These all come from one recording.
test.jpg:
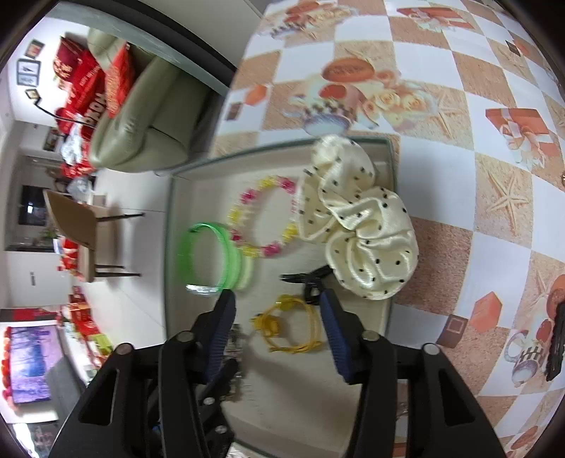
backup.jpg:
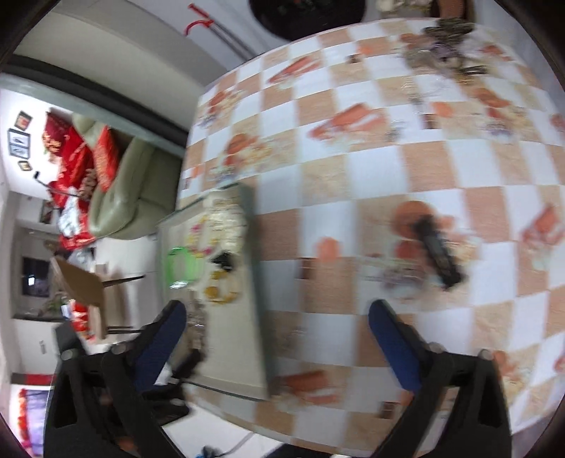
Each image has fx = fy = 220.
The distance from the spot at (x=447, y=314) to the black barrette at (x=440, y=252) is 6.5 centimetres.
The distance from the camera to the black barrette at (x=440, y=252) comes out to 17.4 centimetres.
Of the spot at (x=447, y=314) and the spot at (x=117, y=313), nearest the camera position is the spot at (x=447, y=314).
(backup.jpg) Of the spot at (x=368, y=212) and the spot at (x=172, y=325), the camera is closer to the spot at (x=172, y=325).
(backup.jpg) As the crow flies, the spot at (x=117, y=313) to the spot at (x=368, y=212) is 231.1 centimetres.
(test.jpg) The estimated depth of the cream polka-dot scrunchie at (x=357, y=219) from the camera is 10.4 centimetres.
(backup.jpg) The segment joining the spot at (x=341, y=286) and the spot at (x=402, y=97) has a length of 26.5 centimetres.
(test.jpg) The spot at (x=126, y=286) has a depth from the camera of 150.9 centimetres.
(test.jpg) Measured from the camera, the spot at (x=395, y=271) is 9.3 centimetres away.
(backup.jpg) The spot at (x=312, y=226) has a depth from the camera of 25.7 centimetres.
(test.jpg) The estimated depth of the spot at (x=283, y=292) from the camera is 17.4 centimetres.
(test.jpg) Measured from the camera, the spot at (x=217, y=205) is 21.4 centimetres away.
